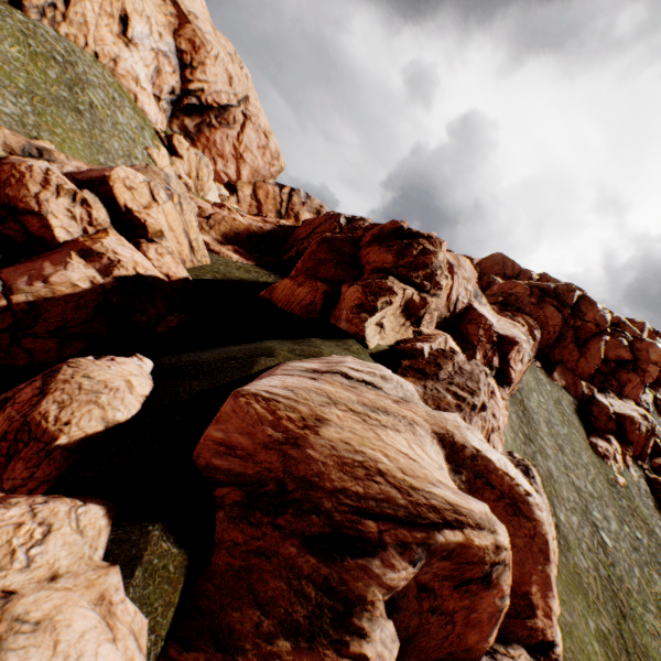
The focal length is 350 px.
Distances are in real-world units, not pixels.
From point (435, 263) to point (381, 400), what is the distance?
13.4 meters

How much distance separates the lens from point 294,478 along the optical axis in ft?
18.1

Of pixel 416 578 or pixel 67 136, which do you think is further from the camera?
pixel 67 136

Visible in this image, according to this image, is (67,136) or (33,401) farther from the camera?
(67,136)

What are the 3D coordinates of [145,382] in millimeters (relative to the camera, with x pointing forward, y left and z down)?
(9581, 4930, 1391)

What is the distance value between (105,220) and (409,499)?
83.3 feet

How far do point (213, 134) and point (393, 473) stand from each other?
7095 centimetres

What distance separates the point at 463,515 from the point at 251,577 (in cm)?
304

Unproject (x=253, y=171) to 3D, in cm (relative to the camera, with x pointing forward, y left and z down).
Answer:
(6918, 1494, -3141)

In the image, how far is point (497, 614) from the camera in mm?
5362

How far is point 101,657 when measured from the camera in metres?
3.55

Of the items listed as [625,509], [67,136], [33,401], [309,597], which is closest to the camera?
[309,597]

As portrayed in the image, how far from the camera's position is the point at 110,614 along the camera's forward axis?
394cm

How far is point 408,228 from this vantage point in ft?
68.5

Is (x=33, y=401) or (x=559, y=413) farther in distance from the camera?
(x=559, y=413)

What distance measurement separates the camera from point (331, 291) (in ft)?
69.3

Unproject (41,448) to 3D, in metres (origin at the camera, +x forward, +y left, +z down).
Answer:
(6.77, 5.41, 2.21)

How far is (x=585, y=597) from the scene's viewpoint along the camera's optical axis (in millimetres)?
26124

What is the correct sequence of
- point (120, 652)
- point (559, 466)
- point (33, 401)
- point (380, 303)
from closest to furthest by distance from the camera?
point (120, 652) → point (33, 401) → point (380, 303) → point (559, 466)

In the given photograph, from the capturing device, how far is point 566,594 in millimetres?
24525

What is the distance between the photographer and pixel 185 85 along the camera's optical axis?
179 feet

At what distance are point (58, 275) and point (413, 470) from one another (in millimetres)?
19204

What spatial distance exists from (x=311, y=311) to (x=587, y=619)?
29232 millimetres
